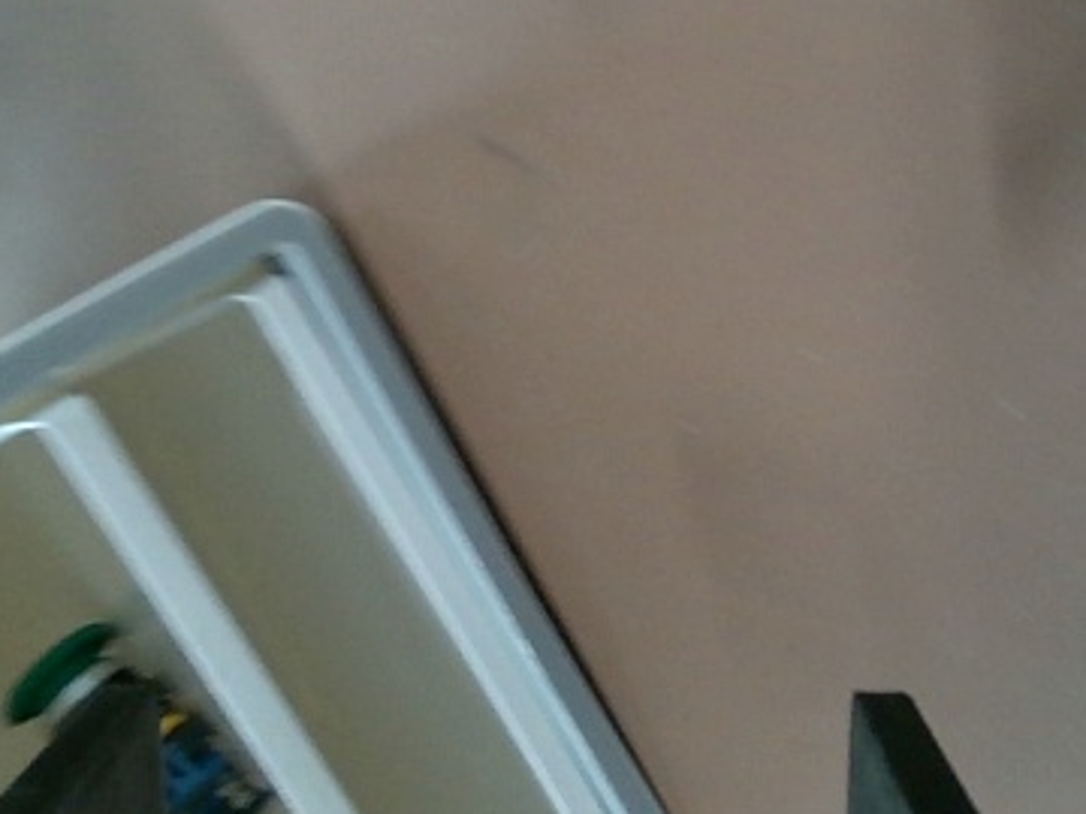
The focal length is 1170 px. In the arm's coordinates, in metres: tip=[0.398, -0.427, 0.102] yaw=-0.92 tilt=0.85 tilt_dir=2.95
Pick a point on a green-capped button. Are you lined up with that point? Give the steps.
Green-capped button: pixel (64, 667)
Spot straight below the gripper: (875, 382)
Gap right in the picture ≈ -0.188 m
Gap up in the picture ≈ -0.132 m
Picture right, in the arm's axes = (cos(yaw), sin(yaw)) = (cos(-0.92), sin(-0.92)) = (0.606, -0.796)
Picture up, in the arm's axes = (-sin(yaw), cos(yaw)) = (0.796, 0.606)
Move = gap right * picture right + gap up * picture up = -0.188 * (0.606, -0.796) + (-0.132) * (0.796, 0.606) = (-0.219, 0.070) m
Goal = tip + move = (0.398, -0.427) + (-0.219, 0.070) = (0.179, -0.357) m
Distance to move = sqrt((-0.219)^2 + 0.070^2) = 0.230 m
Lined up (within 0.02 m)? 0.230 >= 0.02, so no
